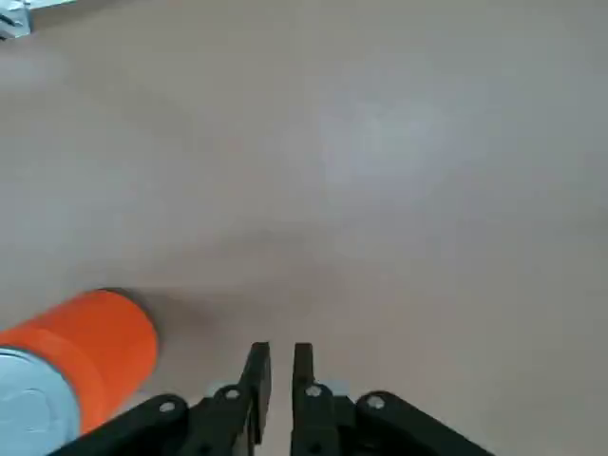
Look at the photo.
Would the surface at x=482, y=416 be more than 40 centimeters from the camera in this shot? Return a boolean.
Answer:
True
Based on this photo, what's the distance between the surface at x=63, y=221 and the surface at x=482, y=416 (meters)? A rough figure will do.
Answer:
0.77 meters
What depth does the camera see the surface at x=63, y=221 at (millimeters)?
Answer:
595 millimeters
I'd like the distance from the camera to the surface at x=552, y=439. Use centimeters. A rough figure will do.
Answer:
62 centimeters
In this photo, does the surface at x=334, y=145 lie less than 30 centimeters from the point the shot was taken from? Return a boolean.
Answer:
False
